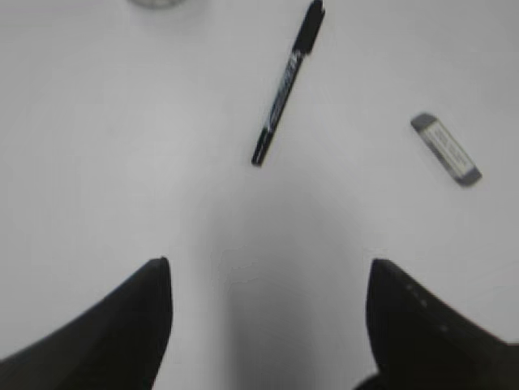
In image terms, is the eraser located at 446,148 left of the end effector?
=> No.
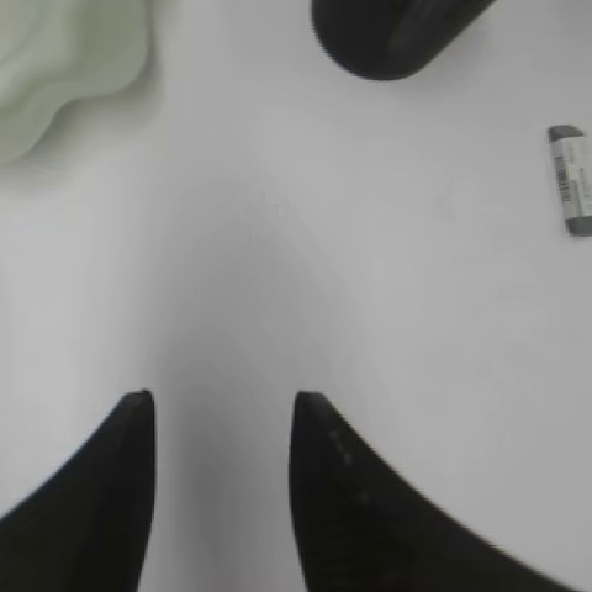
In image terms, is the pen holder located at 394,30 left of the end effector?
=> No.
